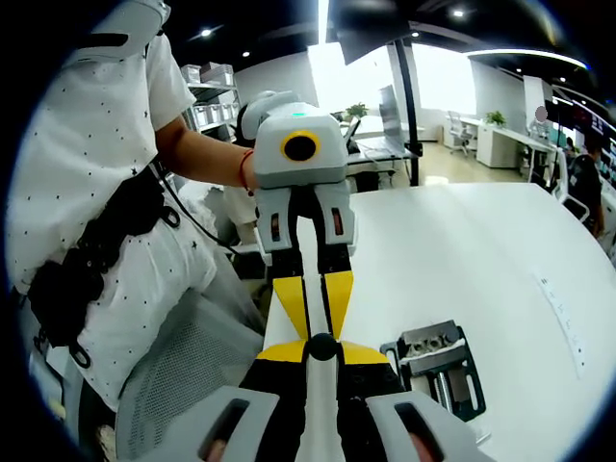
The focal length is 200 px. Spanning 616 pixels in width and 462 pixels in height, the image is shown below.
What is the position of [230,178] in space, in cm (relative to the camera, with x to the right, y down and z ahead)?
(-13.1, -9.9, 28.5)

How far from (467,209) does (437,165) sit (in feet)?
8.275

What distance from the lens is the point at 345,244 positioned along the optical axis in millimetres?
157

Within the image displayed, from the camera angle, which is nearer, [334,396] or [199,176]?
[334,396]

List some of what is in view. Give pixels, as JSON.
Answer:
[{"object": "rubber stopper", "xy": [322, 347]}]

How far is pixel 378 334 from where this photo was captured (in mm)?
281

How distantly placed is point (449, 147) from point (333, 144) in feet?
13.357

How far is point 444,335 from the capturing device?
0.205m

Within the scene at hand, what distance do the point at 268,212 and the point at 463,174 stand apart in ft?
9.327

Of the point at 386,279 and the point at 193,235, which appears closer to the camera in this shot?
the point at 193,235

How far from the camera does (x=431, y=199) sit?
538 millimetres

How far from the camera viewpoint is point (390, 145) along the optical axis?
0.674 meters

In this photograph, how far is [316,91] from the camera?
2.875m

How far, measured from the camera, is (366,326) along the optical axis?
29.8 cm

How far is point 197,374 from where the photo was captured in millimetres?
208

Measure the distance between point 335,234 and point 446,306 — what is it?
263mm

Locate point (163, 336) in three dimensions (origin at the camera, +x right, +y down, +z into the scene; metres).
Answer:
(-0.201, 0.123, 0.193)

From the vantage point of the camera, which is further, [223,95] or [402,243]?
[223,95]
